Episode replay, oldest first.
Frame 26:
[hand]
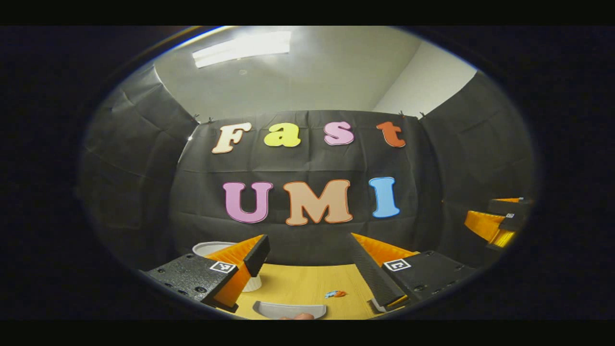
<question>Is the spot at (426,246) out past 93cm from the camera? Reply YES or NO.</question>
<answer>NO</answer>
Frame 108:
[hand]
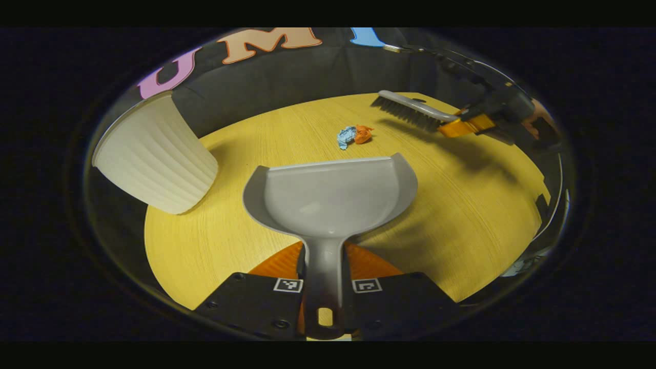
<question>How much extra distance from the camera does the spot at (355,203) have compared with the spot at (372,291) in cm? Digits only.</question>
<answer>12</answer>
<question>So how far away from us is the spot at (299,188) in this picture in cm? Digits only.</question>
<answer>20</answer>
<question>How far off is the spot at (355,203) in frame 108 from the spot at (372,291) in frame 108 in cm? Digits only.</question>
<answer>13</answer>
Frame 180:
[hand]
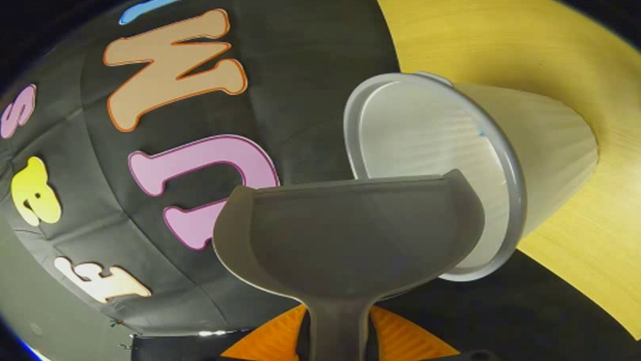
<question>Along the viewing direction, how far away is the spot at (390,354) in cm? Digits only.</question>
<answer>7</answer>
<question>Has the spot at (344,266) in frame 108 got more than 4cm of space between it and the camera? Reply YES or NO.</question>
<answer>YES</answer>
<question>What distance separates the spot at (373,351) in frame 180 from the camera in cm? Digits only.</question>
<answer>8</answer>
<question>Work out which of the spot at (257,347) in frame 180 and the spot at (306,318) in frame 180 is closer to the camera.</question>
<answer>spot at (257,347) in frame 180</answer>
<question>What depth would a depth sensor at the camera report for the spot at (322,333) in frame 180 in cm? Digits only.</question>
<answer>10</answer>
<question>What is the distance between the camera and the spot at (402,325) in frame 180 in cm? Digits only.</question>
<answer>10</answer>
